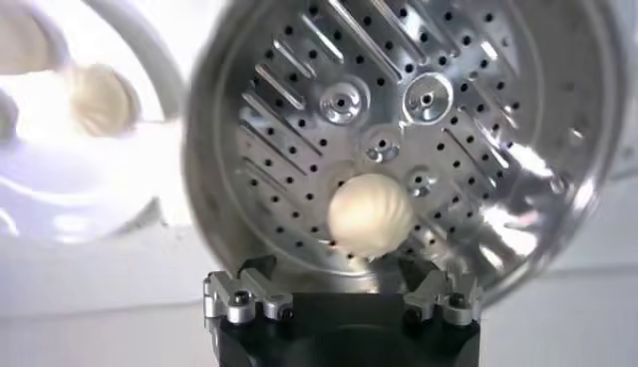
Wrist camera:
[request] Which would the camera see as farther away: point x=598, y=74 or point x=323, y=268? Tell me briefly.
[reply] It would be point x=323, y=268.
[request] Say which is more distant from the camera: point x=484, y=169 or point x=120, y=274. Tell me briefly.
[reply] Farther: point x=120, y=274
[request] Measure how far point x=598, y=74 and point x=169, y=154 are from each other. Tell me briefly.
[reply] Best guess: 41.5 centimetres.
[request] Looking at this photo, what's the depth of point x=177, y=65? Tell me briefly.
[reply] Point x=177, y=65 sits about 38.0 centimetres away.
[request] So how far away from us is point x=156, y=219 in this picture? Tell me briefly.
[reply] I'd say 45.9 centimetres.
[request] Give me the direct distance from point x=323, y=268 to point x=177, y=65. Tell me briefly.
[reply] About 28.3 centimetres apart.
